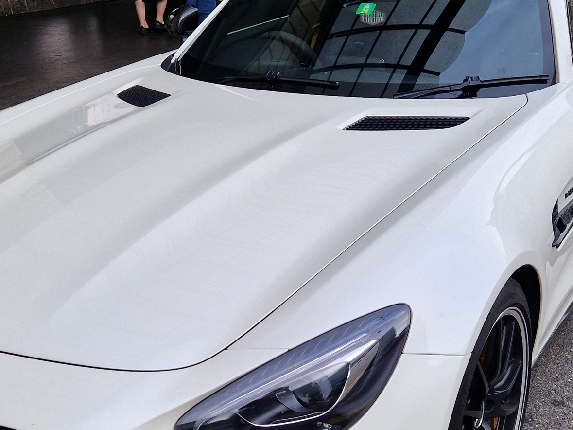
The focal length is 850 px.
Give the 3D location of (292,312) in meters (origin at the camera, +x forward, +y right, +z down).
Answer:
(1.73, 0.01, 0.20)

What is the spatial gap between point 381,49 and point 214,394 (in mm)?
1689

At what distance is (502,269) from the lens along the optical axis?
2.02 meters

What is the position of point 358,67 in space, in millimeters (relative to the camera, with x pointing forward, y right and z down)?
(2917, 244, -498)

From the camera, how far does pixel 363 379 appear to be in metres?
1.65

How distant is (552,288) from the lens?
247 cm

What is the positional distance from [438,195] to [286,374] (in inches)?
28.0

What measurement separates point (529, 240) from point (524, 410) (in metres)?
0.52

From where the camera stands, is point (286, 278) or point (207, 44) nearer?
point (286, 278)

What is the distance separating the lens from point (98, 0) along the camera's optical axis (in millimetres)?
12881

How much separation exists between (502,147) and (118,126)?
4.04 ft

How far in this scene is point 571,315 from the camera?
3486 millimetres

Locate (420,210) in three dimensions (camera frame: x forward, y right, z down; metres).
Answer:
(2.04, 0.32, -0.01)

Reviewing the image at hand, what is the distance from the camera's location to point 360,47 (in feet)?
9.75

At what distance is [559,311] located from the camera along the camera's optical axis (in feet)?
8.68

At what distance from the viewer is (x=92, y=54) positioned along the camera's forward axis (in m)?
8.44

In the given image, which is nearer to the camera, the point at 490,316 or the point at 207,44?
the point at 490,316

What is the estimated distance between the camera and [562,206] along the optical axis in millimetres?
2515

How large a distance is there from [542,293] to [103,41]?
7654 millimetres

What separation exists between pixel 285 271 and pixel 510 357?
29.4 inches
